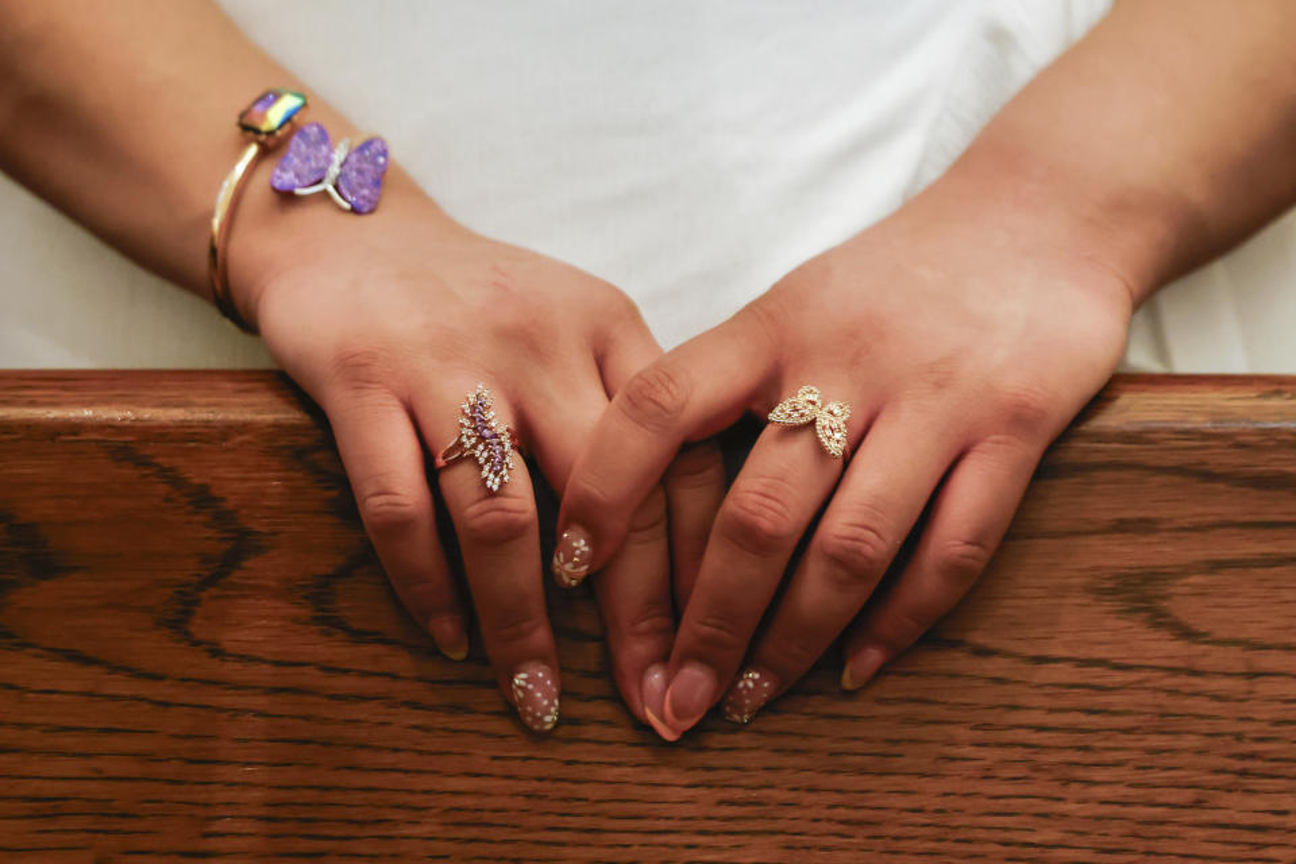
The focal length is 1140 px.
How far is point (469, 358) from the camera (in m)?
0.284
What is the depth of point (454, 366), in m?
0.281
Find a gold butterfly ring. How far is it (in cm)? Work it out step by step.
Location: (818, 416)
Edges: (783, 400), (845, 435)
Size in pixels = √((845 - 783)² + (435 - 400)²) = 71 px
Real size ≈ 1.7 cm
Distance = focal length · real size / size in pixels = 1140 · 1.7 / 71 = 27.3 cm
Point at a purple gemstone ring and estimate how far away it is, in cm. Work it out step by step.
Location: (482, 440)
Edges: (470, 393), (493, 492)
Size in pixels = √((493 - 470)² + (492 - 393)²) = 102 px
Real size ≈ 2.4 cm
Distance = focal length · real size / size in pixels = 1140 · 2.4 / 102 = 26.8 cm
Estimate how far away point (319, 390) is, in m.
0.282
